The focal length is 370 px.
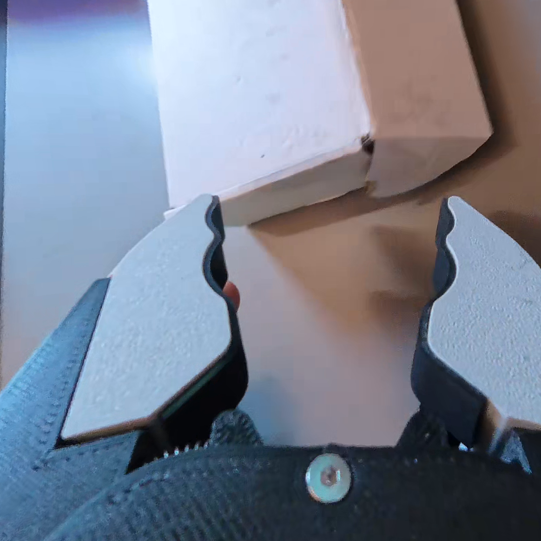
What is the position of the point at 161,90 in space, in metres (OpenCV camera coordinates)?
(-0.053, -0.092, 0.189)

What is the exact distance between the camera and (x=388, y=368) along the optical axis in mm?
175

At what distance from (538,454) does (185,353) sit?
6.1cm

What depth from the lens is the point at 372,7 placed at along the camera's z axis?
0.127 meters

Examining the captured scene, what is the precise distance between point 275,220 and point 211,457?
0.166m

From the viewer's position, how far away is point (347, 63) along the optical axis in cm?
12.5

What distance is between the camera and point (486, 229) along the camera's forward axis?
0.318 feet

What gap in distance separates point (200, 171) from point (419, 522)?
155 mm

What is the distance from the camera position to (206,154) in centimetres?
17.1

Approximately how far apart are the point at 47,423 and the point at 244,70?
14.2 centimetres

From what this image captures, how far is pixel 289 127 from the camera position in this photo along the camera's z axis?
142 millimetres

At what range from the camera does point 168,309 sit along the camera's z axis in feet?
0.284

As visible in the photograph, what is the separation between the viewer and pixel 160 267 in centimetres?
9.8

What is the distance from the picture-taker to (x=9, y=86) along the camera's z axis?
1.377 feet

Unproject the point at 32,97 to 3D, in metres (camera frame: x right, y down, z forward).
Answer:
(-0.226, -0.173, 0.388)

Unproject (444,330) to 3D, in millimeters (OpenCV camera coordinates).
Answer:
(36, 12, 73)
